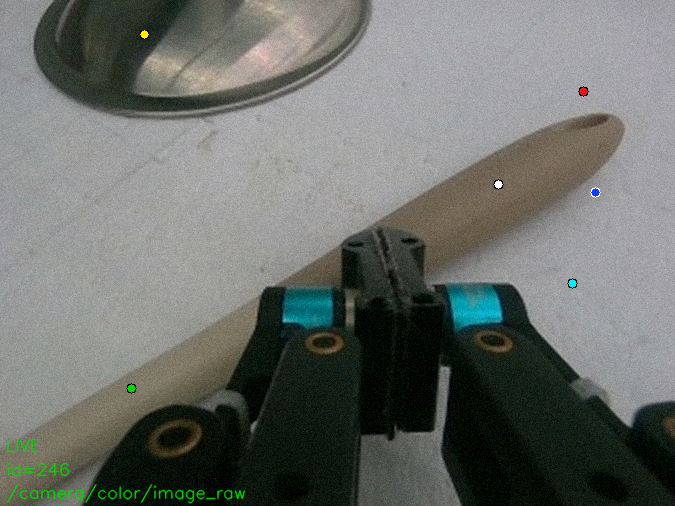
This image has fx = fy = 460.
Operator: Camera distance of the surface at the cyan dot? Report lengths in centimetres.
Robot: 12.1 centimeters
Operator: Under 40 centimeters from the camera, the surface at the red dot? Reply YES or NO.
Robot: YES
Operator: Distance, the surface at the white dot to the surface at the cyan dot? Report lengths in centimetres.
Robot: 3.5 centimeters
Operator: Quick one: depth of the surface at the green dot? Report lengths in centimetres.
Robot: 9.1 centimeters
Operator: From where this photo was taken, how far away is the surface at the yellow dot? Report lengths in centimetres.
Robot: 18.5 centimeters
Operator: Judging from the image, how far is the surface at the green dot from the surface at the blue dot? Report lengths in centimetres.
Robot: 13.7 centimeters
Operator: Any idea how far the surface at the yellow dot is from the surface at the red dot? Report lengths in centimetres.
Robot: 17.1 centimeters
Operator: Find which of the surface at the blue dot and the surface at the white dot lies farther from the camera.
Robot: The surface at the blue dot
